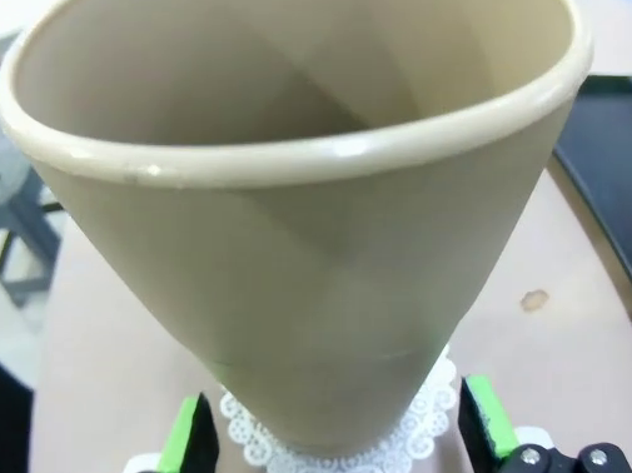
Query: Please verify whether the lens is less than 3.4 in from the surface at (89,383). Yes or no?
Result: no
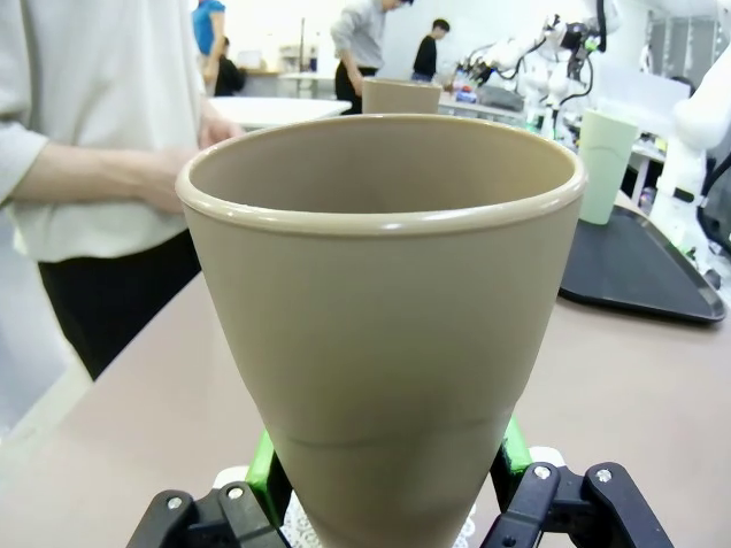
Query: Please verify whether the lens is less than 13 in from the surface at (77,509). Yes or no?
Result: yes
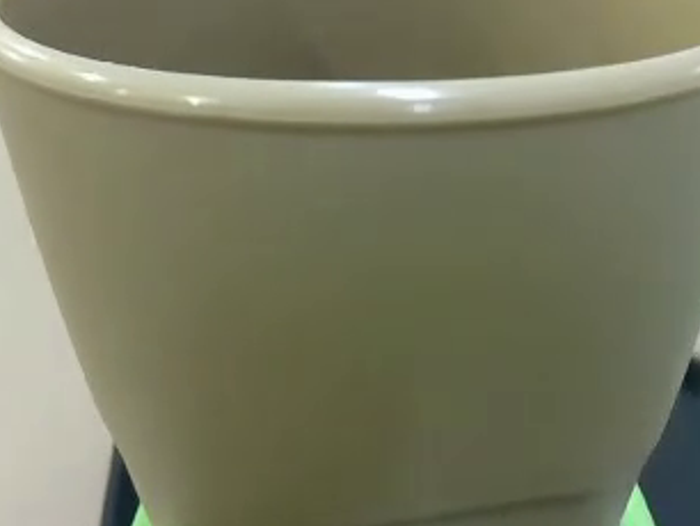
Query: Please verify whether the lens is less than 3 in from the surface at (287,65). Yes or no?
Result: no
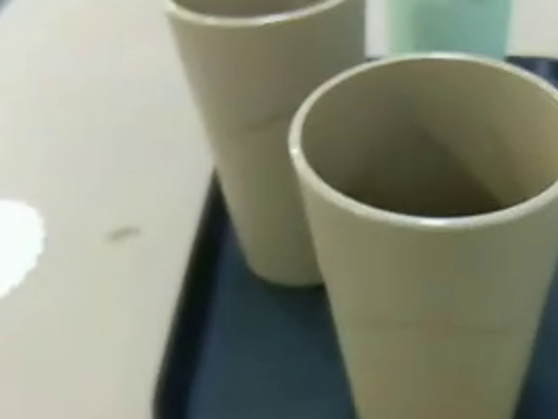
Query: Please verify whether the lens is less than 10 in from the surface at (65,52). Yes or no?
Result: no
